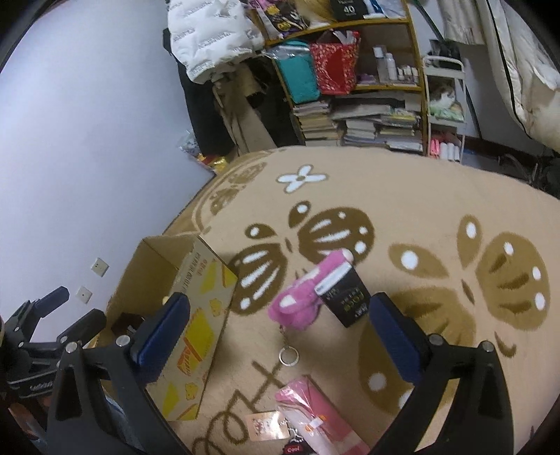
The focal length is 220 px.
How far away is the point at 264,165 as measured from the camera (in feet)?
1.782

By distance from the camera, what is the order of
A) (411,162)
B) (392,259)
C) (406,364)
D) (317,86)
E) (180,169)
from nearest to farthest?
(406,364), (392,259), (411,162), (317,86), (180,169)

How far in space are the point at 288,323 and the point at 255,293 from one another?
9.3cm

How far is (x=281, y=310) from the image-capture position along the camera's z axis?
0.720ft

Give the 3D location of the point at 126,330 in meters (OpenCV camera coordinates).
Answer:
(-0.240, 0.154, 0.249)

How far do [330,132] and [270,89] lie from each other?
1.391 ft

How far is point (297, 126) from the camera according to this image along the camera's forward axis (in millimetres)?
1090

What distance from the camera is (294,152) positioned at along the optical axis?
21.08 inches

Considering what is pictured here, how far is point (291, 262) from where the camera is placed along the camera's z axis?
31.8 centimetres

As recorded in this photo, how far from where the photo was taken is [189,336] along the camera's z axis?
22.3 cm

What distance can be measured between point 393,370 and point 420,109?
107.0 cm

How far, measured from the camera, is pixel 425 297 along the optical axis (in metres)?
0.211

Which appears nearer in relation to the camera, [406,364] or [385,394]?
[406,364]

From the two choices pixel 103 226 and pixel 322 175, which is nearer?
pixel 322 175

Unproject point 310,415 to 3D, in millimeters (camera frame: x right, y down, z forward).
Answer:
(33, 195, 165)

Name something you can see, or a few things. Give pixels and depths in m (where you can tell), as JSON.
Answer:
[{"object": "beige butterfly rug", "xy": [420, 196], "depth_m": 0.305}, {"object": "pink plush keychain", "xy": [301, 301], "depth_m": 0.217}, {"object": "small black box", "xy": [345, 298], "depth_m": 0.211}, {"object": "small card tag", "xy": [268, 425]}, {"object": "pink packet", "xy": [319, 413], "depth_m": 0.166}]

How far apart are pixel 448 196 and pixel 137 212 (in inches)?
52.87

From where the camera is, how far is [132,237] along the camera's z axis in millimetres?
1043
